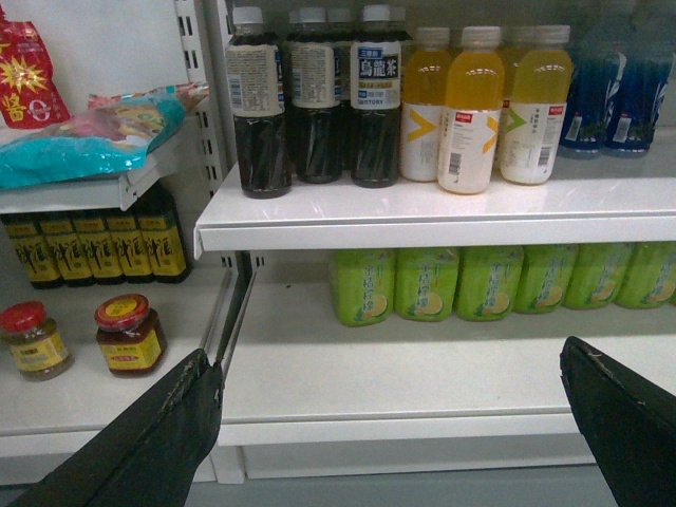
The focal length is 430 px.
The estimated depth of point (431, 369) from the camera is 63.9 cm.
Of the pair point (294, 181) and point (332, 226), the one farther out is point (294, 181).
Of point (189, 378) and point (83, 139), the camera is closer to point (189, 378).
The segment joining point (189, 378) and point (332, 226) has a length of 40.1 cm.
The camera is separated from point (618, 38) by 60.3 cm.
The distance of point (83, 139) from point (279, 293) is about 45.2 cm.
